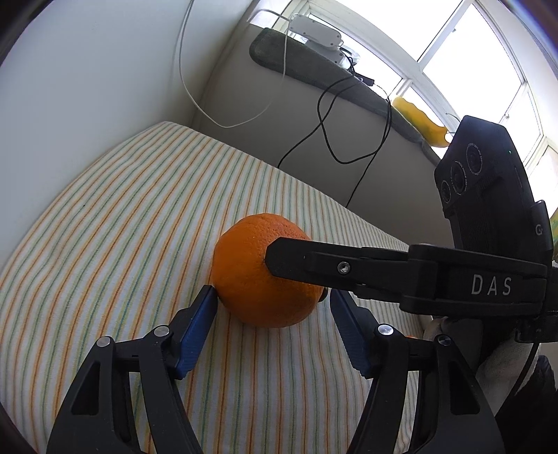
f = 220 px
**What's the camera depth reading for the point at [396, 146] in inches? Roughly is fine.**
16 inches.

**How far are the point at [417, 100] and the point at [407, 182] from each other in inches? Roughly is fine.**
37 inches.

**From this vantage point, how far off is the point at [417, 100] in inches? Roughly is fine.**
35 inches.

**Taking the point at [360, 382] as the closer one, how much farther is the point at [237, 160] in inches? Roughly is fine.**
5 inches.

**Give the depth of the point at [365, 256] relative to the camera. Answer in inches. Roughly is fine.**
3 inches.

**Please determine whether the point at [407, 182] is closer to the camera than the point at [342, 228]. Write 1 for yes and 0 for no.**
0

**What's the straight distance from the point at [237, 160] over to the point at [365, 256] in inches? Roughly is fine.**
9 inches.

